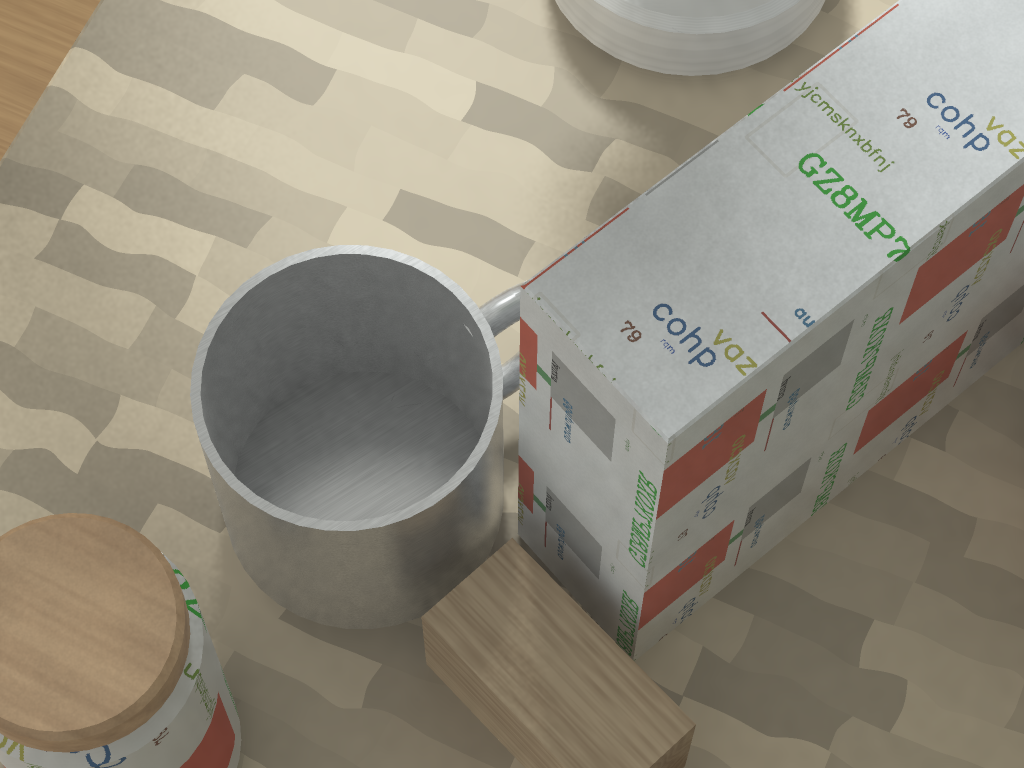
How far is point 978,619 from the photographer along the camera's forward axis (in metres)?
0.756

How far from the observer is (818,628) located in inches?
29.70

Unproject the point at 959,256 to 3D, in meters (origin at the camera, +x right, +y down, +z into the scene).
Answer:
(0.121, -0.034, 0.645)

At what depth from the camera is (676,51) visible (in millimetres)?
818

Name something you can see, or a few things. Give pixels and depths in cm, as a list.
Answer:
- mug (356, 431): 77.7 cm

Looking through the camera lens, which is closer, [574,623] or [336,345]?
[574,623]

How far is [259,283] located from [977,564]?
247 millimetres

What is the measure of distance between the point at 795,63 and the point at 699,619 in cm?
20.8

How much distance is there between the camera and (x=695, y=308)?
59.8cm

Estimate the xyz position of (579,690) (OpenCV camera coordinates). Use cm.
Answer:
(2.0, 8.9, 69.7)

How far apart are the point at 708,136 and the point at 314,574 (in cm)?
22.3

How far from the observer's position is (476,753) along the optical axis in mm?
738

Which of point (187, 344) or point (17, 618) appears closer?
point (17, 618)

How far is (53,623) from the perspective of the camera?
0.624 meters

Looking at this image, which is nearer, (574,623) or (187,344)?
(574,623)

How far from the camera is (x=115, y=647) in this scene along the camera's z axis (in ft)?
2.038

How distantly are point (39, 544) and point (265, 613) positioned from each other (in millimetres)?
136

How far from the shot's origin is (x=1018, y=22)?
2.072ft
